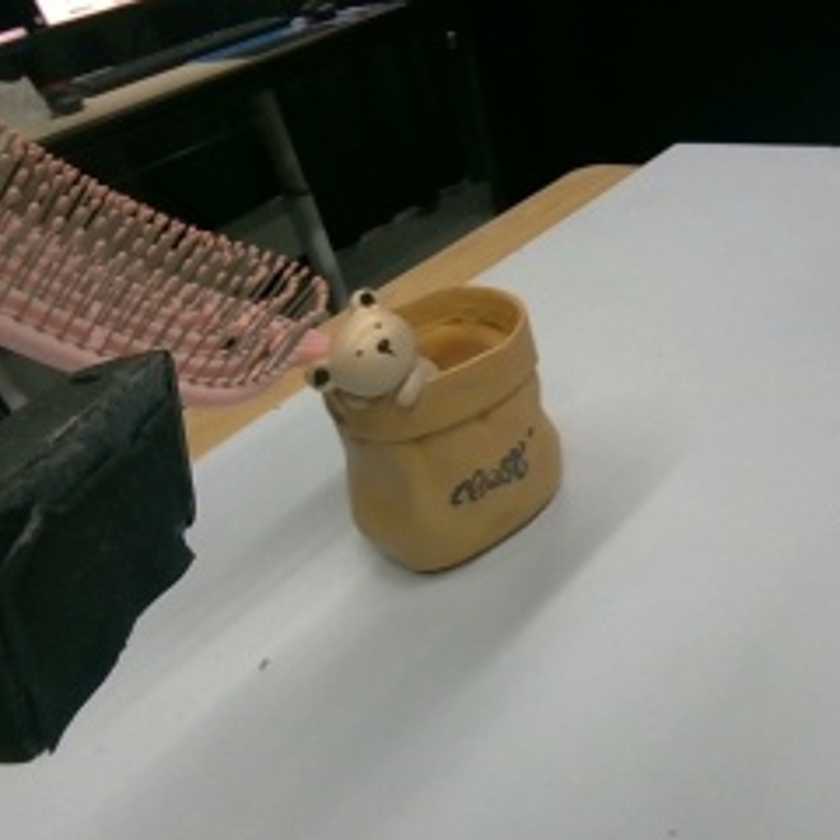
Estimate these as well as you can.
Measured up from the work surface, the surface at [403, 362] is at 9.0cm.
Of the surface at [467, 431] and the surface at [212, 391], the surface at [212, 391] is higher.
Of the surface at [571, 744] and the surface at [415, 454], the surface at [571, 744] is lower.
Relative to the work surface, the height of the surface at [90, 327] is 13.6cm.
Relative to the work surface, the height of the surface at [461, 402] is 6.7cm.
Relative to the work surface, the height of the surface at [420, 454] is 5.5cm.
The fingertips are 13.3cm off the work surface.
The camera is 19.8cm above the work surface.
